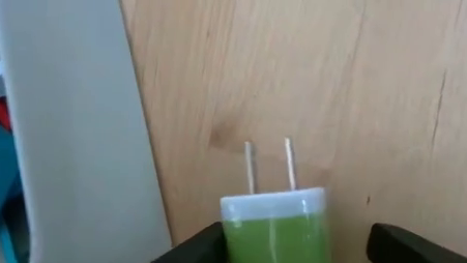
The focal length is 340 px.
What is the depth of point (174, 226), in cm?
12.8
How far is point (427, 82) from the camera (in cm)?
10.3
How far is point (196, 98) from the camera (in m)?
0.13
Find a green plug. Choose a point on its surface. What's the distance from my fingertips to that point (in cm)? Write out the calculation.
Where the fingertips would meet: pixel (308, 236), depth ≈ 10.9 cm
Green plug: pixel (273, 222), depth ≈ 8.6 cm
Ahead = object depth - fingertip depth = 8.6 - 10.9 = -2.3 cm
Right of the fingertips ≈ -1.1 cm
Down from the fingertips ≈ -0.8 cm
Total distance = √(ahead² + right² + down²) = √((-2.3)² + (-1.1)² + (-0.8)²) = 2.7 cm
